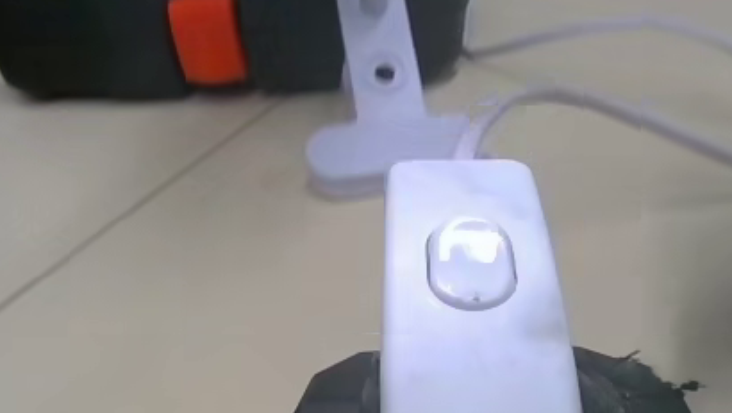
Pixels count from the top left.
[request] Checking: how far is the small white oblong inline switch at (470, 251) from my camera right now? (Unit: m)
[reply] 0.094
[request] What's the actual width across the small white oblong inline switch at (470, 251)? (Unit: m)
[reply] 0.011
